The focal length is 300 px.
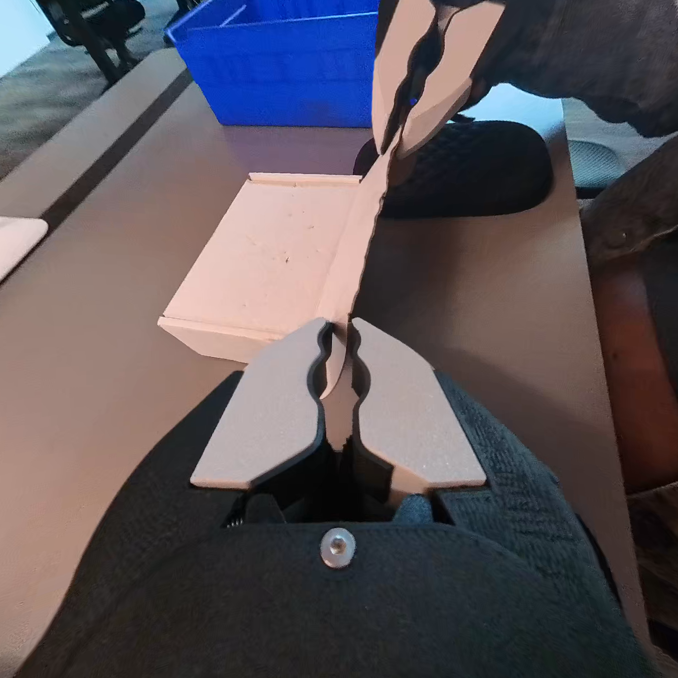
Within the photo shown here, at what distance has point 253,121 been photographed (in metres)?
0.414

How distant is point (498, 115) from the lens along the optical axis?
1.126 ft

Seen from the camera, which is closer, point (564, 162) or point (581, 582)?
point (581, 582)

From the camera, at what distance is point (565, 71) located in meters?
0.258

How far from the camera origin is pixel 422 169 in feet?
0.931

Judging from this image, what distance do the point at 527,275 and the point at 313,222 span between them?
17.1 cm

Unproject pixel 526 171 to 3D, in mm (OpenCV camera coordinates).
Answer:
(165, -147, 262)

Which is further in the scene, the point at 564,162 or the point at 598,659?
the point at 564,162

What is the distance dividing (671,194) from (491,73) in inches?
7.11

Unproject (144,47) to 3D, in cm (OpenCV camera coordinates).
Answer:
(-194.1, -289.5, 301.2)

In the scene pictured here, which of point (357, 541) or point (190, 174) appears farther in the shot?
point (190, 174)

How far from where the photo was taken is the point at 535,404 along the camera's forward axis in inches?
7.28

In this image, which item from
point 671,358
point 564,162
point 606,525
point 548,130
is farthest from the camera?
point 548,130

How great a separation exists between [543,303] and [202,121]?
0.527 metres

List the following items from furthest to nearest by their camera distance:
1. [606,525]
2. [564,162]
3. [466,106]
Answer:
[564,162] → [466,106] → [606,525]

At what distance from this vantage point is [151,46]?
9.830ft

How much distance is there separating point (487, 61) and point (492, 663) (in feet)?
0.843

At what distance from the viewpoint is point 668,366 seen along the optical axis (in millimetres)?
180

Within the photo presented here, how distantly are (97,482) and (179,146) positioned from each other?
1.432 ft

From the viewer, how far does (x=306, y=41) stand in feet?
1.019

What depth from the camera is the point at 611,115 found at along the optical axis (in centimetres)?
29.3

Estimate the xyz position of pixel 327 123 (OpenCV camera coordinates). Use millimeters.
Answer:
(-15, -275, 383)

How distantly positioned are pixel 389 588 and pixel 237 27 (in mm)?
473
